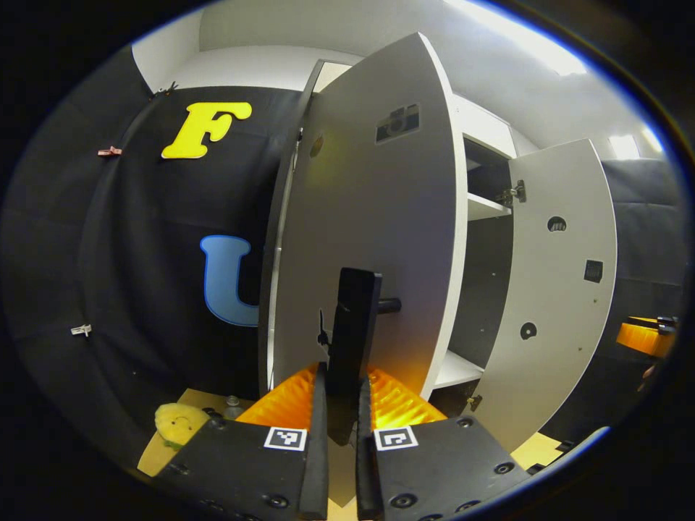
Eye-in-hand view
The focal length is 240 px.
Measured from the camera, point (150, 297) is 12.7 centimeters away.
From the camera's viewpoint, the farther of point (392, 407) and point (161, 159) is point (161, 159).
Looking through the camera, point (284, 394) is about 9.1 centimeters away.
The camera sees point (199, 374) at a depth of 13.8 centimeters.
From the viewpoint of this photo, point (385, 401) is 8.1 centimeters away.
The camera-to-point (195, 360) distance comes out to 13.8 centimeters.
